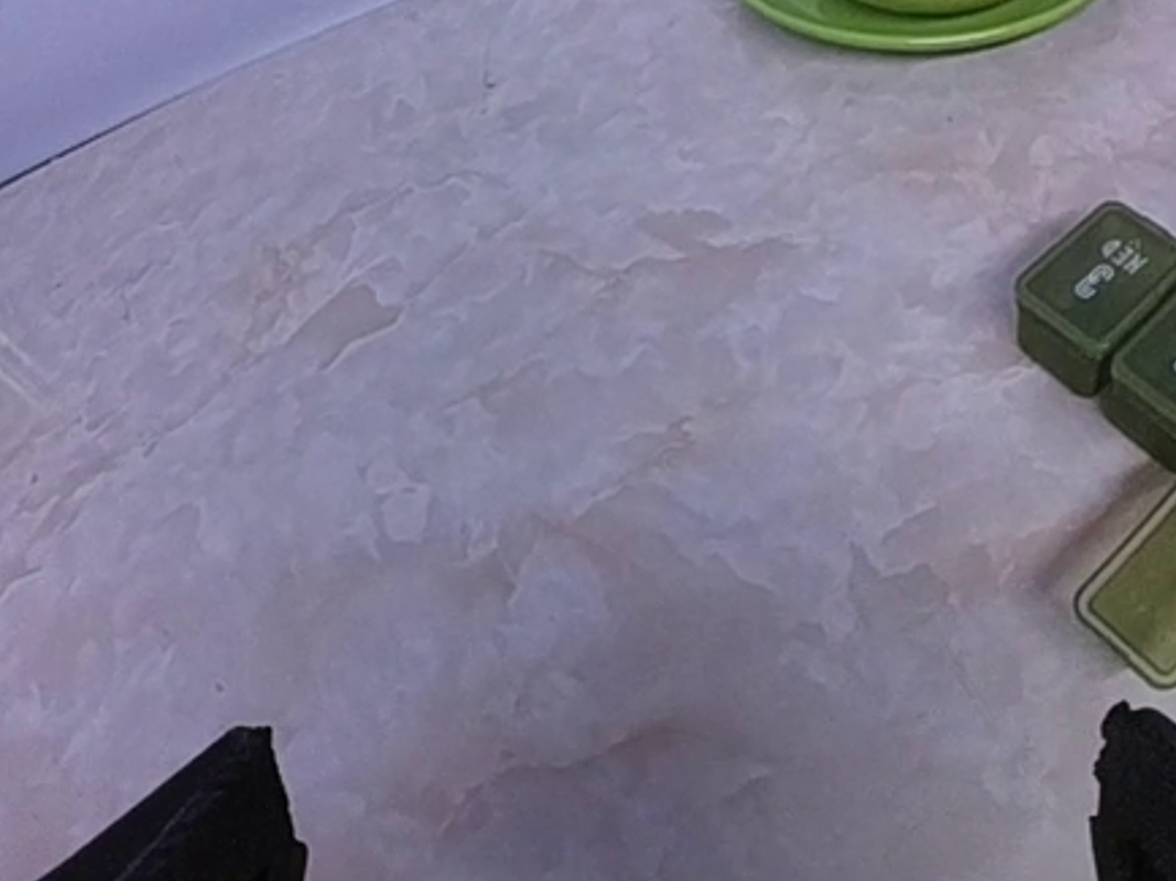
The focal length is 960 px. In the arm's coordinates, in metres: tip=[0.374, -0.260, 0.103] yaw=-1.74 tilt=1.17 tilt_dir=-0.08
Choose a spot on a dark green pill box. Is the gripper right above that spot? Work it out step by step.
Dark green pill box: pixel (1106, 275)
Going straight down, the gripper lands at: (793, 873)
Offset right in the picture ≈ 0.086 m
Offset up in the picture ≈ 0.115 m
Picture right, in the arm's axes = (cos(yaw), sin(yaw)) = (cos(-1.74), sin(-1.74)) = (-0.168, -0.986)
Picture up, in the arm's axes = (-sin(yaw), cos(yaw)) = (0.986, -0.168)
Move = offset right * picture right + offset up * picture up = 0.086 * (-0.168, -0.986) + 0.115 * (0.986, -0.168) = (0.099, -0.104) m
Target = tip + move = (0.374, -0.260) + (0.099, -0.104) = (0.473, -0.364) m
Length of the move = sqrt(0.099^2 + (-0.104)^2) = 0.144 m
Lined up (within 0.02 m)? 0.144 >= 0.02, so no
